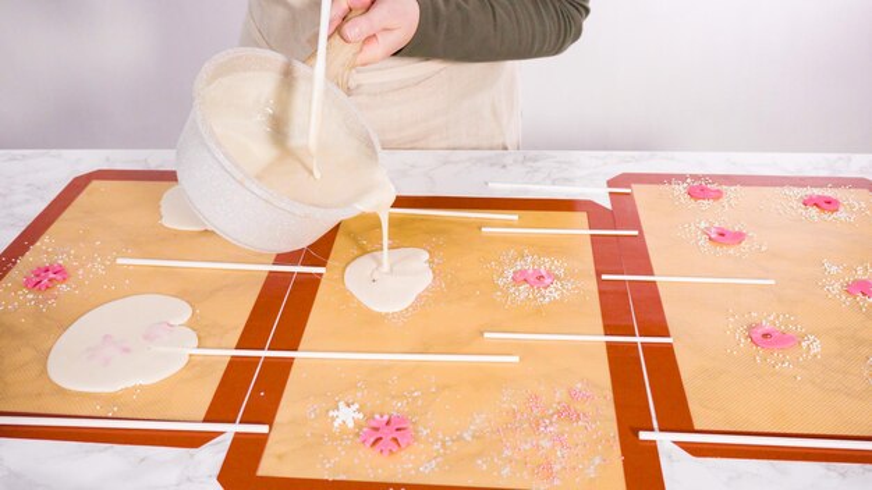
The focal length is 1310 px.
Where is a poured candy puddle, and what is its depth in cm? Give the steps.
Position in the image: (390, 280)
Endpoints: (347, 287), (432, 270)
Size in the image = √((432 - 347)² + (287 - 270)²) = 87 px
True size ≈ 7.3 cm
Distance = focal length · true size / size in the image = 1310 · 7.3 / 87 = 109.9 cm
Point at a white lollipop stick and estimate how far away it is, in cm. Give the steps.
Position in the image: (577, 337)
Endpoints: (484, 334), (672, 341)
Size in the image = √((672 - 484)² + (341 - 334)²) = 188 px
True size ≈ 14.8 cm
Distance = focal length · true size / size in the image = 1310 · 14.8 / 188 = 103.1 cm
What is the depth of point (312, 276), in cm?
111.5
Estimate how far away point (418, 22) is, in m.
1.218
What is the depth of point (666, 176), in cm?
125.7
